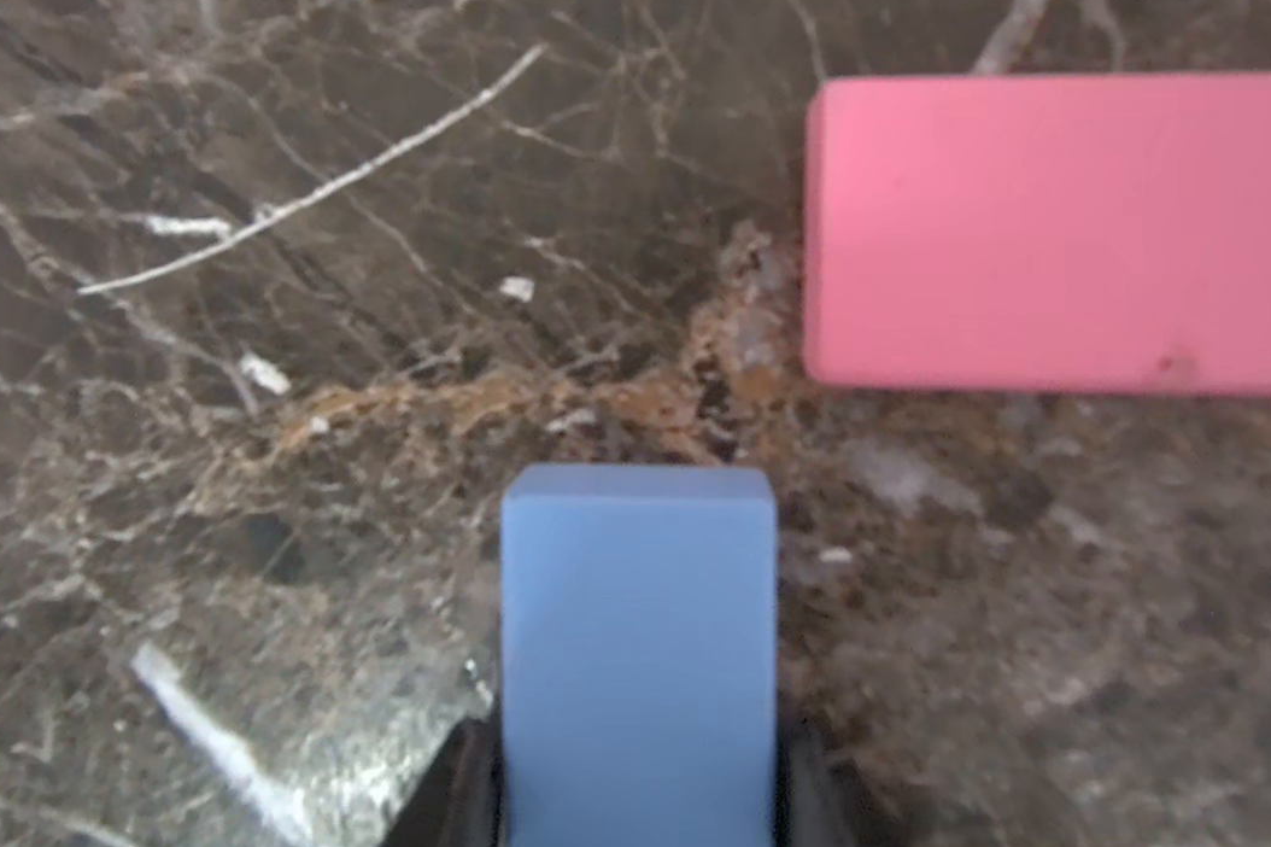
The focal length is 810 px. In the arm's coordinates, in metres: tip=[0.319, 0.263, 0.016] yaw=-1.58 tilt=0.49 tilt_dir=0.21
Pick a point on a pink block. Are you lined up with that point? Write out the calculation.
Pink block: pixel (1087, 234)
Where the gripper would land: (636, 768)
Gap right in the picture ≈ 0.045 m
Gap up in the picture ≈ 0.056 m
Picture right, in the arm's axes = (cos(yaw), sin(yaw)) = (cos(-1.58), sin(-1.58)) = (-0.009, -1.000)
Picture up, in the arm's axes = (-sin(yaw), cos(yaw)) = (1.000, -0.009)
Move = gap right · picture right + gap up · picture up = 0.045 · (-0.009, -1.000) + 0.056 · (1.000, -0.009) = (0.056, -0.046) m
New position = tip + move = (0.319, 0.263) + (0.056, -0.046) = (0.375, 0.217) m
Length of the move = √(0.056² + (-0.046)²) = 0.072 m
Lined up (within 0.02 m)? 0.072 ≥ 0.02, so no
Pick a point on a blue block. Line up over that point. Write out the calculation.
Blue block: pixel (636, 551)
Where the gripper would land: (636, 768)
Gap right in the picture ≈ 0.002 m
Gap up in the picture ≈ 0.027 m
Picture right, in the arm's axes = (cos(yaw), sin(yaw)) = (cos(-1.58), sin(-1.58)) = (-0.009, -1.000)
Picture up, in the arm's axes = (-sin(yaw), cos(yaw)) = (1.000, -0.009)
Move = gap right · picture right + gap up · picture up = 0.002 · (-0.009, -1.000) + 0.027 · (1.000, -0.009) = (0.027, -0.002) m
New position = tip + move = (0.319, 0.263) + (0.027, -0.002) = (0.346, 0.261) m
Length of the move = √(0.027² + (-0.002)²) = 0.027 m
Lined up before moving (within 0.02 m)? 0.027 ≥ 0.02, so no
